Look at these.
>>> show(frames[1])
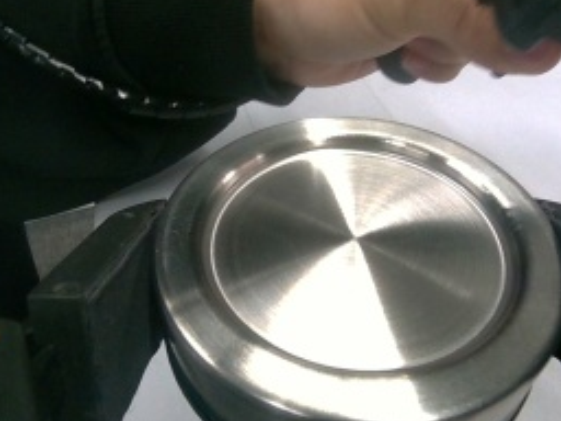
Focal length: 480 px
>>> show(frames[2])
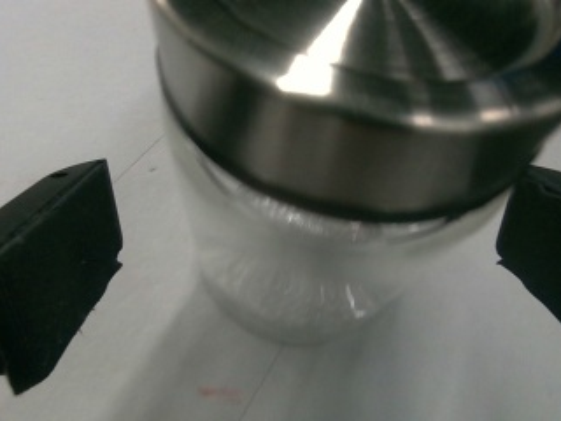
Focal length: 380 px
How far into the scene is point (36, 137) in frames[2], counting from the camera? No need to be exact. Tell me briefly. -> About 165 millimetres.
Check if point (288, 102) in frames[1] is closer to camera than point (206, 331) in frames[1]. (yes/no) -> No
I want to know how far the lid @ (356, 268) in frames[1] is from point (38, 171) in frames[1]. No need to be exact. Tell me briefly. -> approx 226 millimetres
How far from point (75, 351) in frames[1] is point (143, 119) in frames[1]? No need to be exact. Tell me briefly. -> My estimate is 184 millimetres.
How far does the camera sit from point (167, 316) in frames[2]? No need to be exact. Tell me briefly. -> Depth: 131 millimetres.
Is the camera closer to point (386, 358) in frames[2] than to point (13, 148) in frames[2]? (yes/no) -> Yes
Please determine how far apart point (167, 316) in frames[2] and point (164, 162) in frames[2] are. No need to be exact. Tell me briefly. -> Roughly 66 millimetres.
